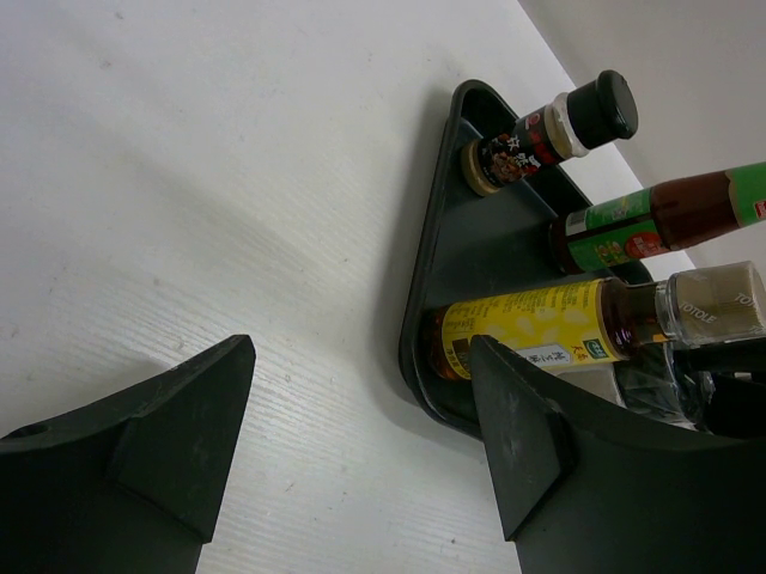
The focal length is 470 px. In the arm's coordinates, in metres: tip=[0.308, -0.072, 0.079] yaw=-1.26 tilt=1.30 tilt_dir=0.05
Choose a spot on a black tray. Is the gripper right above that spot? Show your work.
Black tray: at (482, 248)
Going straight down, the gripper lands at: (254, 369)
Offset right in the image ~ 0.163 m
Offset up in the image ~ 0.102 m
Image right, in the arm's axes = (cos(yaw), sin(yaw)) = (cos(-1.26), sin(-1.26)) = (0.306, -0.952)
Image up, in the arm's axes = (-sin(yaw), cos(yaw)) = (0.952, 0.306)
Move = offset right * image right + offset up * image up = 0.163 * (0.306, -0.952) + 0.102 * (0.952, 0.306) = (0.147, -0.124) m
New position = tip + move = (0.308, -0.072) + (0.147, -0.124) = (0.455, -0.196) m
Distance to move = sqrt(0.147**2 + (-0.124)**2) = 0.192 m
Lined up (within 0.02 m)? 0.192 >= 0.02, so no
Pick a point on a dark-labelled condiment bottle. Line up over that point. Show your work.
Dark-labelled condiment bottle: at (587, 118)
Going straight down, the gripper lands at: (254, 369)
Offset right in the image ~ 0.143 m
Offset up in the image ~ 0.146 m
Image right, in the arm's axes = (cos(yaw), sin(yaw)) = (cos(-1.26), sin(-1.26)) = (0.306, -0.952)
Image up, in the arm's axes = (-sin(yaw), cos(yaw)) = (0.952, 0.306)
Move = offset right * image right + offset up * image up = 0.143 * (0.306, -0.952) + 0.146 * (0.952, 0.306) = (0.183, -0.091) m
New position = tip + move = (0.308, -0.072) + (0.183, -0.091) = (0.491, -0.163) m
Distance to move = sqrt(0.183**2 + (-0.091)**2) = 0.204 m
Lined up already (within 0.02 m)? 0.204 >= 0.02, so no
